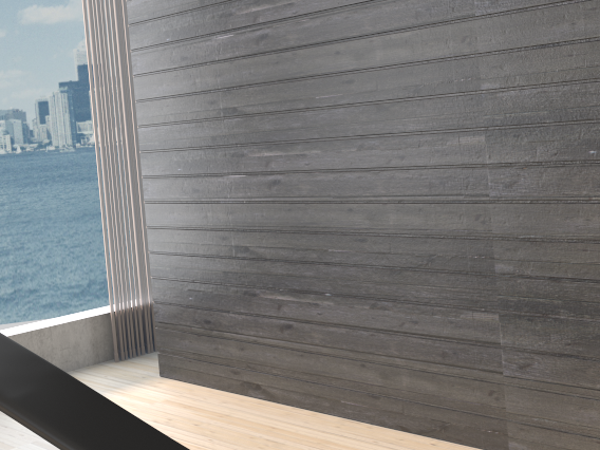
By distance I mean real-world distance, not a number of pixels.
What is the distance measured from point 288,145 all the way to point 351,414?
1.12m

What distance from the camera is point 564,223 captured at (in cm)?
309

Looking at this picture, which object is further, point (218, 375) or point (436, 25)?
point (218, 375)

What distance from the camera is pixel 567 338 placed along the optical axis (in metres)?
3.14

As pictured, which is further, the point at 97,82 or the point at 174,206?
the point at 97,82

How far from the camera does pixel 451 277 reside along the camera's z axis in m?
3.42

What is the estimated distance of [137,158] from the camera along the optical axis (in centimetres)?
518

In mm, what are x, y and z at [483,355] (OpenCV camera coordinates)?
(639, 454, 3377)

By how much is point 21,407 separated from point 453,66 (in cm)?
182

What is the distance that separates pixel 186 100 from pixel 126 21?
1047 millimetres

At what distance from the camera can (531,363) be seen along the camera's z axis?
3248 millimetres

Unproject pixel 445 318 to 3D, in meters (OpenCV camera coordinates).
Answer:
(0.52, 0.34, 3.47)

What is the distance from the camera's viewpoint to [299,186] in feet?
12.7

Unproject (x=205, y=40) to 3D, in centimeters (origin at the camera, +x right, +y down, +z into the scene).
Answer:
(-43, -83, 417)

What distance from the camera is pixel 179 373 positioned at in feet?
15.2

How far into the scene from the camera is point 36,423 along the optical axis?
2607mm

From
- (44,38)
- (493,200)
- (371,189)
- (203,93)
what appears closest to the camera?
(493,200)

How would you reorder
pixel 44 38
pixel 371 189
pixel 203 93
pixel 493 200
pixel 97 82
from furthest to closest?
pixel 44 38, pixel 97 82, pixel 203 93, pixel 371 189, pixel 493 200

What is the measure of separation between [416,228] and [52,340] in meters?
2.30

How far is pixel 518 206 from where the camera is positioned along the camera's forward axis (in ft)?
10.5

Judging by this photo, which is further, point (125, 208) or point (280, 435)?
point (125, 208)

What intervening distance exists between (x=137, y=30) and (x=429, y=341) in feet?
6.93

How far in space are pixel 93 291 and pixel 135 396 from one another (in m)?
29.8
